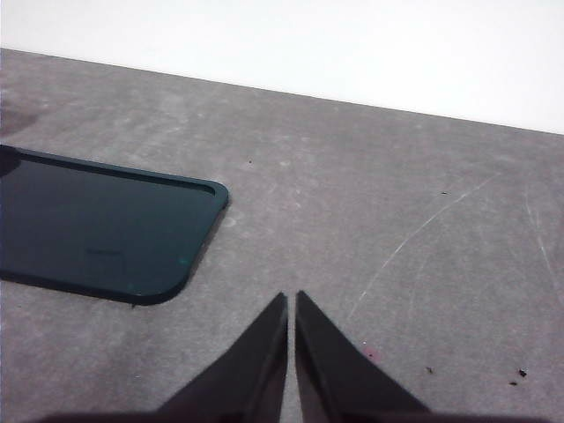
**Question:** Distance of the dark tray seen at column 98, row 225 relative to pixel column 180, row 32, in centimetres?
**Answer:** 45.5 cm

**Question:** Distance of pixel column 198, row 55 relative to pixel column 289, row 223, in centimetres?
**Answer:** 44.2 cm

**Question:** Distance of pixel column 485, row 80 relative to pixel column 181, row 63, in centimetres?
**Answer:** 50.2 cm

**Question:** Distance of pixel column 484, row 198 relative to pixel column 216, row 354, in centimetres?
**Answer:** 35.0 cm

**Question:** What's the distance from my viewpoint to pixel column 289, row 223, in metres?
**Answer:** 0.363 m

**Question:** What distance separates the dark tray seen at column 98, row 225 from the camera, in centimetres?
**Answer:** 32.4 cm

